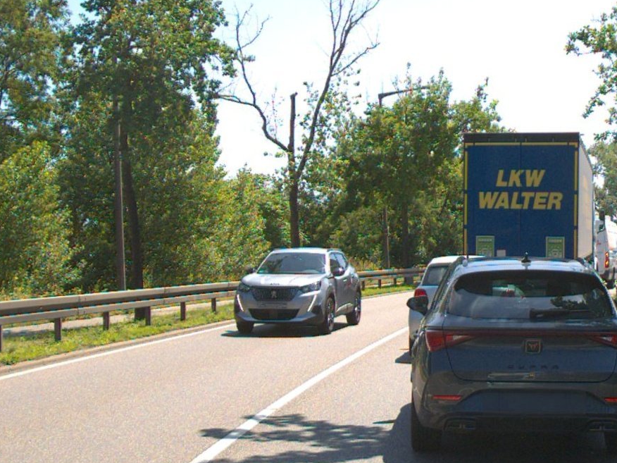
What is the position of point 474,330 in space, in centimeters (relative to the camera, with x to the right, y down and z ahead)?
(113, 65, 771)

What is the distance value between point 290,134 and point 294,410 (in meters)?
24.9

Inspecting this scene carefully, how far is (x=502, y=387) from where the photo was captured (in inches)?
301

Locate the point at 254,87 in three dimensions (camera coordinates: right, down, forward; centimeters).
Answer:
(-158, -404, 3390)

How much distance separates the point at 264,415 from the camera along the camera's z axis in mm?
10654

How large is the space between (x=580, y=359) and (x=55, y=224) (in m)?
28.2

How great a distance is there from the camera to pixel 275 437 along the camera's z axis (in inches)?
368

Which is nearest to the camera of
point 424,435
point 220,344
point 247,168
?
point 424,435

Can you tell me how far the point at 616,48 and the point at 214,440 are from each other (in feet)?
42.3

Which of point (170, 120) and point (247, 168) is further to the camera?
point (247, 168)

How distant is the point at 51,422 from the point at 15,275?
2306 centimetres

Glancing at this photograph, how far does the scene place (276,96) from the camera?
114 feet

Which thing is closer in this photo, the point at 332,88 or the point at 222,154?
the point at 332,88

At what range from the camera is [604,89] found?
20765 millimetres

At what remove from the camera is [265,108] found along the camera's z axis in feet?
113

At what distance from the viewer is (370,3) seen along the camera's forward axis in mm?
34779

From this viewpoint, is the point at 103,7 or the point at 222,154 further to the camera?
the point at 222,154

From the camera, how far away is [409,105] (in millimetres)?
46665

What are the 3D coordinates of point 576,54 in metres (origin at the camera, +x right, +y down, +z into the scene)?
(4.78, -3.02, 20.01)

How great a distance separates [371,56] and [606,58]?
49.9 feet

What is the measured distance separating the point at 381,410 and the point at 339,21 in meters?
25.5

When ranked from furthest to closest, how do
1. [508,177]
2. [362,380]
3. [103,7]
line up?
[508,177] → [103,7] → [362,380]

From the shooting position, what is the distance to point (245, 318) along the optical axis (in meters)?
25.0
